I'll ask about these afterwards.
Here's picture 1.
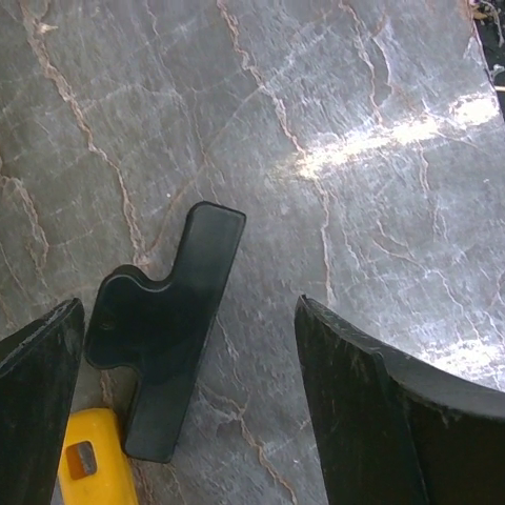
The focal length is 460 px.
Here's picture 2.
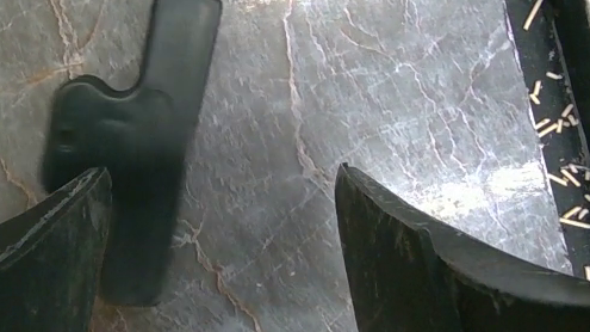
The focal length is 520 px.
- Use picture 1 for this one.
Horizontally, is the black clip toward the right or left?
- Left.
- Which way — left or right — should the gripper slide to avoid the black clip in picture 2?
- Right.
